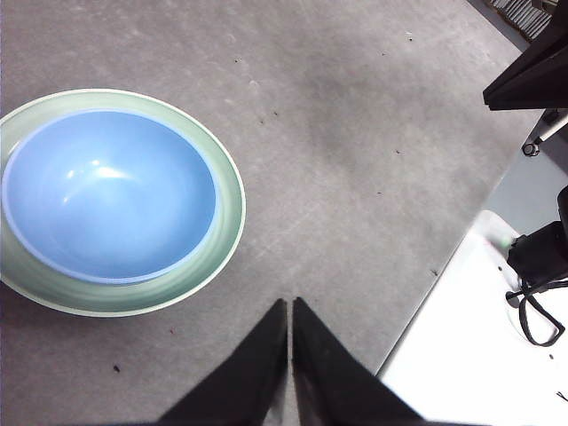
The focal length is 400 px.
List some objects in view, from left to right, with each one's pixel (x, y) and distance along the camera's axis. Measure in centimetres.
1. light green plate: [23, 272]; 26.4 cm
2. blue bowl: [96, 196]; 32.4 cm

